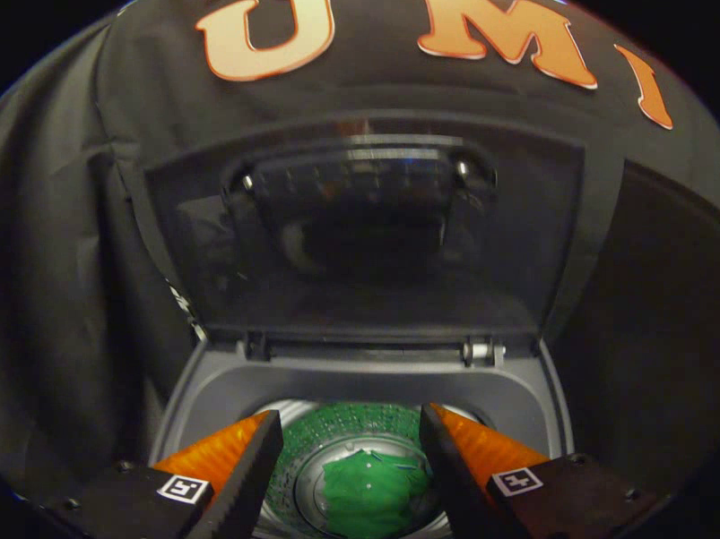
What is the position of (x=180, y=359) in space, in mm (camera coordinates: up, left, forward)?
(-296, 532, 695)

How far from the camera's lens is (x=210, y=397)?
286 mm

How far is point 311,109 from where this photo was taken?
0.468 meters

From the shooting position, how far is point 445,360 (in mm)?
311

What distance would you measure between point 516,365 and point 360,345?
0.644 feet

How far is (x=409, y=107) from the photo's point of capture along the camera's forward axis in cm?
44.0

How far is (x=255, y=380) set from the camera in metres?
0.323

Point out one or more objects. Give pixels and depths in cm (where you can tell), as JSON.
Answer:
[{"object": "lid", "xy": [368, 235]}, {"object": "washing machine", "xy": [360, 387], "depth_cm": 32.1}, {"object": "crumpled garment", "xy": [369, 506]}]

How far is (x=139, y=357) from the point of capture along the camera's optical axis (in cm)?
54.3

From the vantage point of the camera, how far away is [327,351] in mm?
331

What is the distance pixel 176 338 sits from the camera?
0.689 m

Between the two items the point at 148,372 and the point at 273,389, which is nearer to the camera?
the point at 273,389

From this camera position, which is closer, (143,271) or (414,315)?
(414,315)

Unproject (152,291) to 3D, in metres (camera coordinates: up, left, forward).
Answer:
(-0.053, 0.540, 0.611)

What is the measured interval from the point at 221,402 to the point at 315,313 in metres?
0.183

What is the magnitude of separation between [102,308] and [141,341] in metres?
0.188

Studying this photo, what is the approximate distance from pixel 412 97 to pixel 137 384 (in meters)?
0.942

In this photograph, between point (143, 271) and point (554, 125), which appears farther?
point (143, 271)
